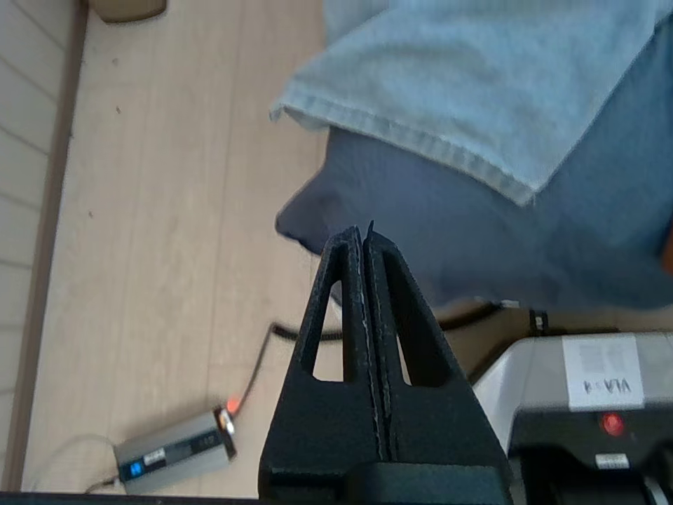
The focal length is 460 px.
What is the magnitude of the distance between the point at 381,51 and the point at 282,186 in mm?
747

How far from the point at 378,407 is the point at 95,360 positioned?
1.200 meters

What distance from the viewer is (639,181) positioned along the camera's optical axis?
0.363 metres

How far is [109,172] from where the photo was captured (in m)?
1.198

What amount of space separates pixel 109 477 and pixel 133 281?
453 mm

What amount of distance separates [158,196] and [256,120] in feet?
1.047

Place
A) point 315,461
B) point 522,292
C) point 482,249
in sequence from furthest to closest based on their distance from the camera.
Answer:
point 522,292 → point 482,249 → point 315,461

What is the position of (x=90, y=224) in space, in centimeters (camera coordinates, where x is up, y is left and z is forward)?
(7.3, 64.4, 117.4)

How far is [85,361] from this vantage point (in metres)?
1.095

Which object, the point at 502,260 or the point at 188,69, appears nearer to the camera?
the point at 502,260

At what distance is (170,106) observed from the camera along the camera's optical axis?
1208mm

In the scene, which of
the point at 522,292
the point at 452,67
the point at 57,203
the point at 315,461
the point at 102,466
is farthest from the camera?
the point at 57,203

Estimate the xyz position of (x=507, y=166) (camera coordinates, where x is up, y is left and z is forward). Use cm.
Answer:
(6.7, -13.3, 36.5)

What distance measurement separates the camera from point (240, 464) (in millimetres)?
972

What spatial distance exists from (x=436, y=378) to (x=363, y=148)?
0.341 meters

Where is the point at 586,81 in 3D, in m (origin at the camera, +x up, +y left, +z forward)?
(0.125, -0.183, 0.342)

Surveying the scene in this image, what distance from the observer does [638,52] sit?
33.5 cm

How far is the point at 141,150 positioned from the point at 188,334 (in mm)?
510

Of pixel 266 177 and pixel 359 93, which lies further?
pixel 266 177

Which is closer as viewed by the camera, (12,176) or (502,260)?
(502,260)

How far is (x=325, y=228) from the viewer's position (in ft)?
1.683

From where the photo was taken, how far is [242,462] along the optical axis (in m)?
0.973

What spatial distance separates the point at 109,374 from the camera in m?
1.077
